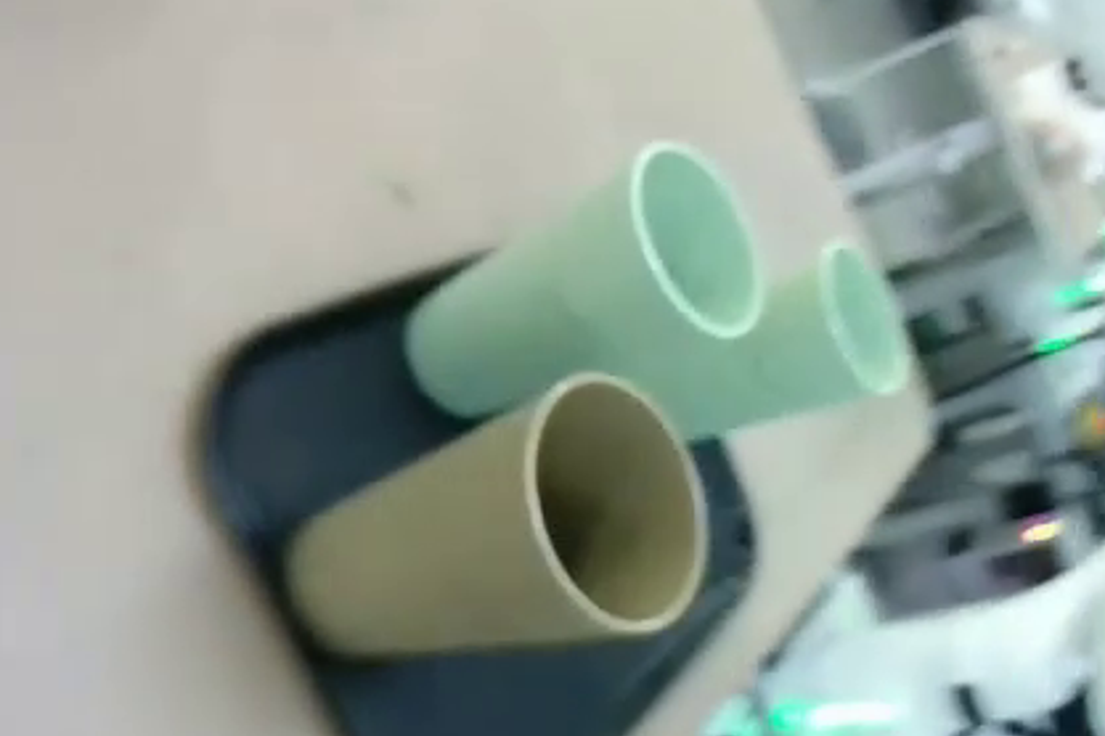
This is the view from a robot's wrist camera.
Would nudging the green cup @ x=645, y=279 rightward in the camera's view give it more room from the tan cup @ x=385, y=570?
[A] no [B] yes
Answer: [B] yes
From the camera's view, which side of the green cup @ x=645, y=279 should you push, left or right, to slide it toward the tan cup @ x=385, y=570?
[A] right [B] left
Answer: [A] right
